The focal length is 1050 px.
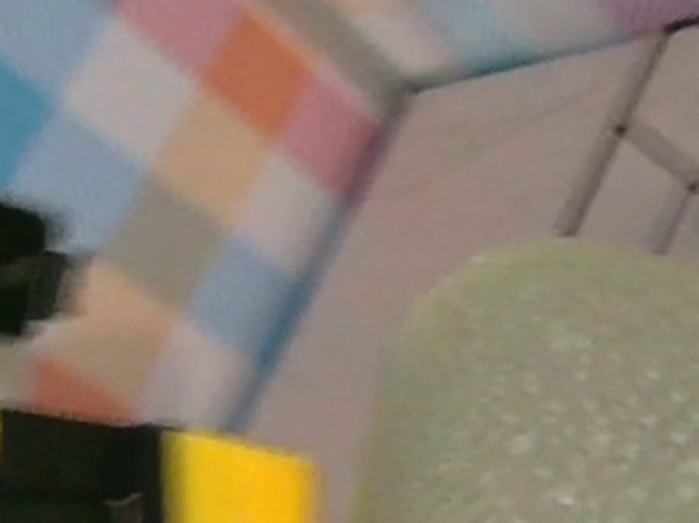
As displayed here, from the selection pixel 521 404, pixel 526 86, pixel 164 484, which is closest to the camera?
pixel 521 404

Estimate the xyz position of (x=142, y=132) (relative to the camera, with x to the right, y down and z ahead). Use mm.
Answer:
(-168, -103, 870)

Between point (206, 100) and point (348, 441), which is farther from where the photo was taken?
point (206, 100)

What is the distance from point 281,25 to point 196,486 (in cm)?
70.4

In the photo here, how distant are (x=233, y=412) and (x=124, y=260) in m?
0.165

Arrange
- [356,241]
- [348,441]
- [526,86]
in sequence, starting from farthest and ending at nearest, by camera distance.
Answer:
[356,241], [526,86], [348,441]

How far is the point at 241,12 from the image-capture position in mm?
928

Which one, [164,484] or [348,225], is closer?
[164,484]

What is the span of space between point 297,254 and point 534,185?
0.895ft

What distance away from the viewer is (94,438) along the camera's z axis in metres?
0.317

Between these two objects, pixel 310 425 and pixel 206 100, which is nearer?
pixel 310 425

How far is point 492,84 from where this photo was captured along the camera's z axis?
2.888ft

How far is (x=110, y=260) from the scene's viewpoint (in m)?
0.849

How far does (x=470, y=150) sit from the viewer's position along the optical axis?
2.779 ft

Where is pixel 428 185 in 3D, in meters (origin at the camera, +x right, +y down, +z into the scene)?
(0.064, -0.060, 0.862)

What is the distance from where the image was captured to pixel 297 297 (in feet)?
3.134

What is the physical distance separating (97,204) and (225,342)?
162 millimetres

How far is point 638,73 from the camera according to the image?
0.745 m

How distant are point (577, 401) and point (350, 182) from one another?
2.975 ft

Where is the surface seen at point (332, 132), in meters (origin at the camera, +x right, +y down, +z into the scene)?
(-0.016, -0.116, 0.983)

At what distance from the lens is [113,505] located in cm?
31.6

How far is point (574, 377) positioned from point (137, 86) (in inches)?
31.85

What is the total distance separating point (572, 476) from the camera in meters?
0.081
